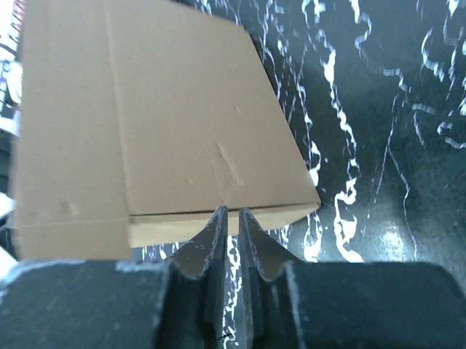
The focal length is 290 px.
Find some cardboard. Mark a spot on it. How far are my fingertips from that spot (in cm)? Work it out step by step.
Where the fingertips would meet: at (232, 214), depth ≈ 14.9 cm
Cardboard: at (154, 126), depth ≈ 21.9 cm
Forward = object depth - fingertip depth = 21.9 - 14.9 = 7.0 cm
Right of the fingertips ≈ -6.1 cm
Down from the fingertips ≈ -5.8 cm
Total distance = sqrt(forward^2 + right^2 + down^2) = sqrt(7.0^2 + (-6.1)^2 + (-5.8)^2) = 10.9 cm
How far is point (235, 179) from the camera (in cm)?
23.5
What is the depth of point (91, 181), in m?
0.174
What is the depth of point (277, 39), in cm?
34.0
